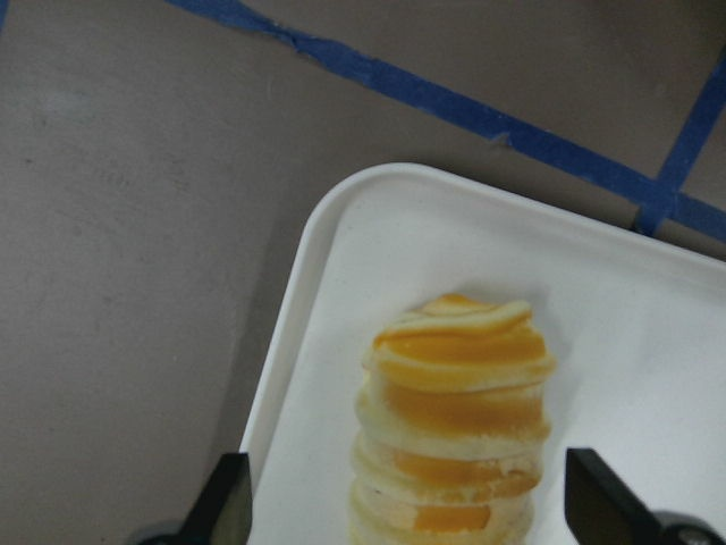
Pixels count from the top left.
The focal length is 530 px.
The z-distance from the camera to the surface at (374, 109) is 18 cm.
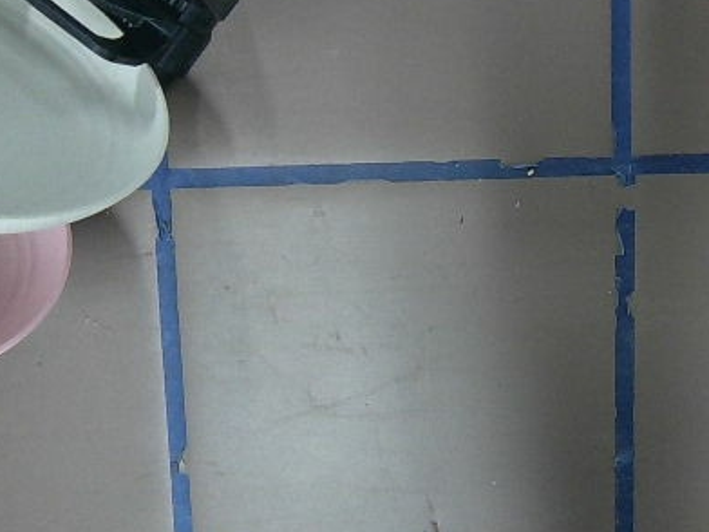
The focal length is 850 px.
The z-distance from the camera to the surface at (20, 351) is 48 cm.
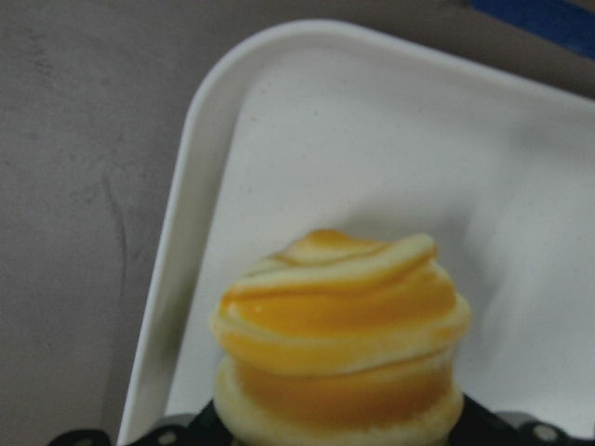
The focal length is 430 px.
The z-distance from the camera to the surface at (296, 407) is 10 cm.
